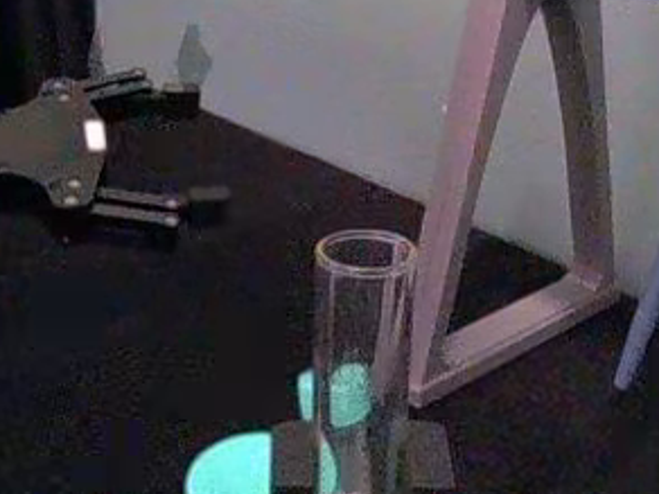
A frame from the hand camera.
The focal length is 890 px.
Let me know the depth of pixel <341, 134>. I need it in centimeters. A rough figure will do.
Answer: About 72 cm.
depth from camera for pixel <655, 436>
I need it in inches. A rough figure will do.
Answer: The camera is 17 in from pixel <655, 436>.
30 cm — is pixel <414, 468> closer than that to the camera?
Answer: yes
